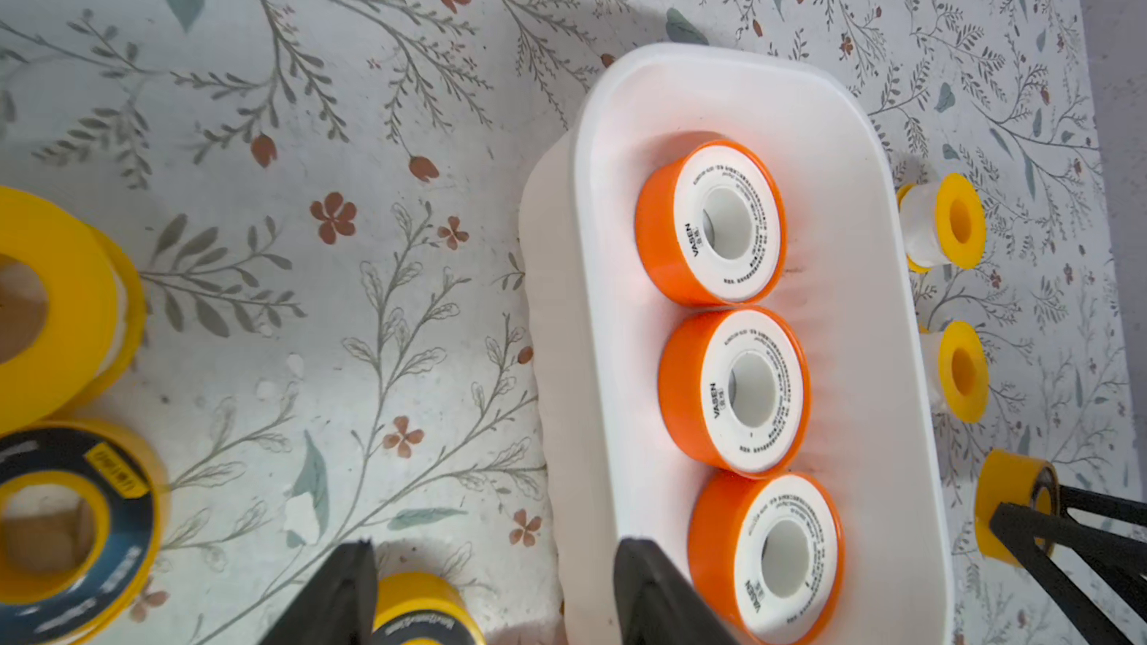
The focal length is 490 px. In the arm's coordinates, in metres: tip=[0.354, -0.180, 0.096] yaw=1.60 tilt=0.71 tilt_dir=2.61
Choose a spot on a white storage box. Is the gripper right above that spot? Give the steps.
White storage box: pixel (894, 461)
Going straight down, the gripper lands at: (403, 465)
Error right in the picture ≈ 0.206 m
Error up in the picture ≈ -0.008 m
Picture right, in the arm's axes = (cos(yaw), sin(yaw)) = (cos(1.60), sin(1.60)) = (-0.029, 1.000)
Picture up, in the arm's axes = (-sin(yaw), cos(yaw)) = (-1.000, -0.029)
Move = error right × picture right + error up × picture up = 0.206 × (-0.029, 1.000) + (-0.008) × (-1.000, -0.029) = (0.002, 0.206) m
Goal = tip + move = (0.354, -0.180) + (0.002, 0.206) = (0.356, 0.026) m
Distance to move = √(0.002² + 0.206²) = 0.206 m
Lined up (within 0.02 m)? 0.206 ≥ 0.02, so no
